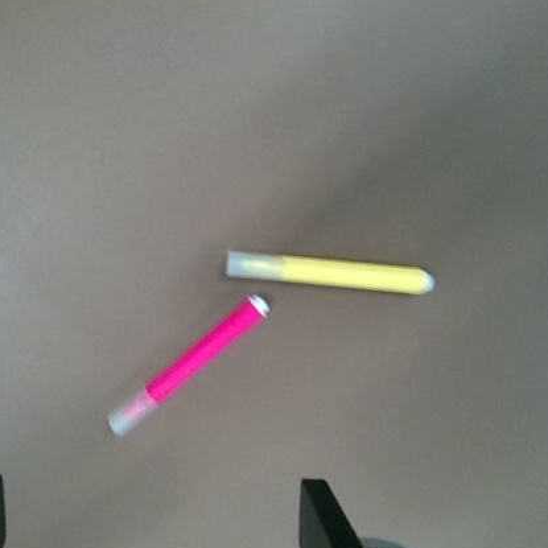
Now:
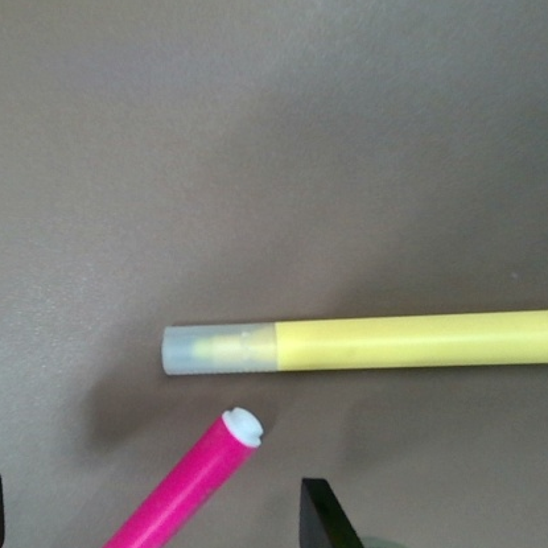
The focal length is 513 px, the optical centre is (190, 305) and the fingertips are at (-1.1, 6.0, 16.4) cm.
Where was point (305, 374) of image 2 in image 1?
[294, 284]
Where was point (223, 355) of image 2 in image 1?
[257, 269]
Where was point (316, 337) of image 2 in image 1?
[302, 265]
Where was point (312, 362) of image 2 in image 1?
[298, 278]
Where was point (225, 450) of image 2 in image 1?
[251, 316]
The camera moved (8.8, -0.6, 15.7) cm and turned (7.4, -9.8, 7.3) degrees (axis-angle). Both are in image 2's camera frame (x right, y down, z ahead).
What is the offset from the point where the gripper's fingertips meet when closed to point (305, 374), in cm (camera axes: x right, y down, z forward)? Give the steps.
In image 1: (294, 284)
Lens distortion: small
Without the rotation = (294, 284) rotated by (-7.4, 9.8, -7.3) degrees = (390, 331)
Shift in x = 390 - 305 = 85 px
Pixels from centre = 390 - 190 = 200 px
Depth = (focal length * move right - pixels from centre * move ahead) / shift = (513 * 8.8 - 200 * 15.7) / 85 = (4514.4 - 3140) / 85 = 1374.4 / 85 = 16.2 cm
Right of the camera = (x - centre x) * depth / focal length = (305 - 190) * 16.2 / 513 = 3.6 cm
Down from the camera = (y - centre y) * depth / focal length = (374 - 305) * 16.2 / 513 = 2.2 cm
Offset = (right, down, depth) - fingertips = (3.6, 2.2, 16.2) - (-1.1, 6.0, 16.4) = (4.7, -3.8, -0.2) cm
Between the fingers? no
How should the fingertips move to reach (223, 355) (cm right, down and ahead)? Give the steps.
In image 1: (257, 269)
Lens distortion: small
Without the rotation = (257, 269) rotated by (-7.4, 9.8, -7.3) degrees = (348, 321)
Shift in x = 348 - 223 = 125 px
Pixels from centre = 348 - 190 = 158 px
Depth = (focal length * move right - pixels from centre * move ahead) / shift = (513 * 8.8 - 158 * 15.7) / 125 = (4514.4 - 2480.6) / 125 = 2033.8 / 125 = 16.3 cm
Right of the camera = (x - centre x) * depth / focal length = (223 - 190) * 16.3 / 513 = 1.0 cm
Down from the camera = (y - centre y) * depth / focal length = (355 - 305) * 16.3 / 513 = 1.6 cm
Offset = (right, down, depth) - fingertips = (1.0, 1.6, 16.3) - (-1.1, 6.0, 16.4) = (2.1, -4.4, -0.1) cm
Between the fingers? no
